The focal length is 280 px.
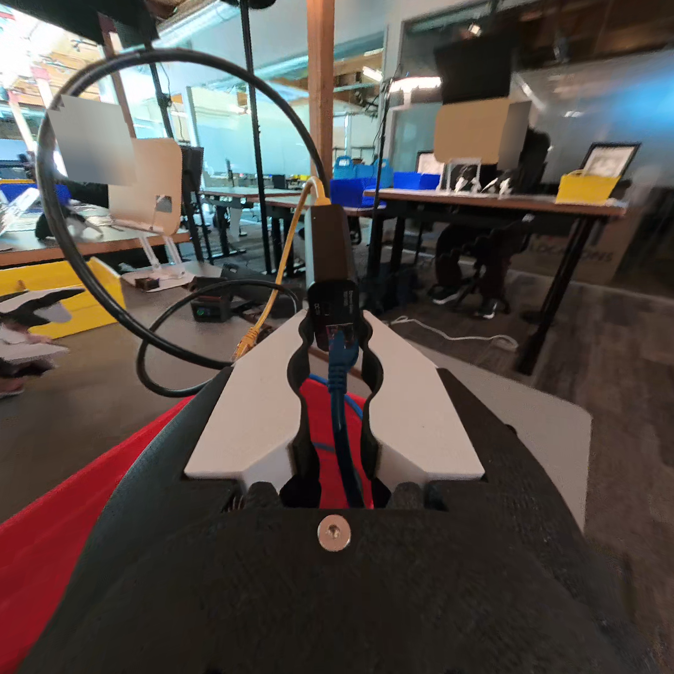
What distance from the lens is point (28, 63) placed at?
417.0cm

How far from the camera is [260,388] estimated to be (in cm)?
8.6

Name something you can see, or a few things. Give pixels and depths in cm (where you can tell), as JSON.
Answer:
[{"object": "black cord", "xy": [175, 58]}, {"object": "yellow cord", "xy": [288, 248]}, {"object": "black switch", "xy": [330, 262], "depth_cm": 11.7}, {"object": "red bin", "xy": [73, 510], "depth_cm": 21.2}, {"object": "blue cord", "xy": [341, 368]}]

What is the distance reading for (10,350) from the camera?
13.69 inches

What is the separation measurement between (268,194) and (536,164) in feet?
6.884

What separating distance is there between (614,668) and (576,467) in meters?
0.421

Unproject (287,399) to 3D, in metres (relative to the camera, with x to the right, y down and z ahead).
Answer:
(-0.015, 0.018, 0.083)

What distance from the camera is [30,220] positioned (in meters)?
1.137

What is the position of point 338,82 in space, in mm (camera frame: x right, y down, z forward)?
(18, -3685, 4091)

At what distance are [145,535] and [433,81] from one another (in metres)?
1.903

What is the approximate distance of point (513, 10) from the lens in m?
2.629

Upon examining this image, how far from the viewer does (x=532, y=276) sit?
3.190 metres

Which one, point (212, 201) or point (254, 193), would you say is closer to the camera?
point (254, 193)

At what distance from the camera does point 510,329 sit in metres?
2.087

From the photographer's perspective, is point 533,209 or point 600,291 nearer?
point 533,209

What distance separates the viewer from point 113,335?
595mm

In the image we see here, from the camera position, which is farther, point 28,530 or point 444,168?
point 444,168

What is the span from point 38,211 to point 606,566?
2546mm
